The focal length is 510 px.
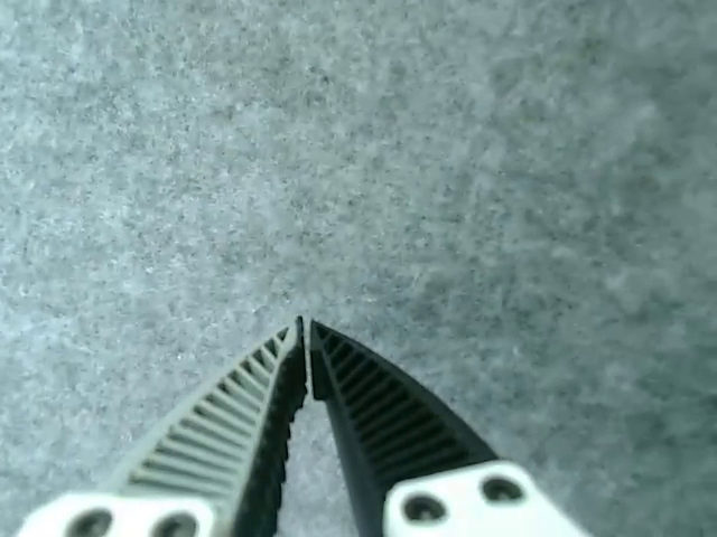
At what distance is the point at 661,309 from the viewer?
126 mm

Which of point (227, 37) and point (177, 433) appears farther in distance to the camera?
point (227, 37)

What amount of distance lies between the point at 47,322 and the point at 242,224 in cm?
6.9

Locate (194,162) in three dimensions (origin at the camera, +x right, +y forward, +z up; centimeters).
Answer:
(-4.3, 14.4, 2.8)

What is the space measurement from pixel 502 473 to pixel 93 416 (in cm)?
12.5

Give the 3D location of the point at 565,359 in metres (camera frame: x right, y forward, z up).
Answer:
(0.055, 0.129, -0.024)

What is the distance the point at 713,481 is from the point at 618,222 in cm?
6.9

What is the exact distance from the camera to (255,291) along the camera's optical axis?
14.0 centimetres

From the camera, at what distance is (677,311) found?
12.6 cm

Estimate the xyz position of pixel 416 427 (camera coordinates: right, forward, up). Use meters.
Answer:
(0.012, 0.089, -0.029)

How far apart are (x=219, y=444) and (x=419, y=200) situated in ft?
0.26

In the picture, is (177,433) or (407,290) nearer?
(177,433)

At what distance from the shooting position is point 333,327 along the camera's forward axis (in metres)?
0.14

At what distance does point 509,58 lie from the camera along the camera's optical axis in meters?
0.13

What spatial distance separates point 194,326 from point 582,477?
110mm

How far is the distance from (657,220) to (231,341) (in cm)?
11.5

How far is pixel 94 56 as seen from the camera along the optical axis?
14.9 cm

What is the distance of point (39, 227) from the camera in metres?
0.15

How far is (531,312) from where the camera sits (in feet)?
0.42

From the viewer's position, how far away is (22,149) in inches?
6.07
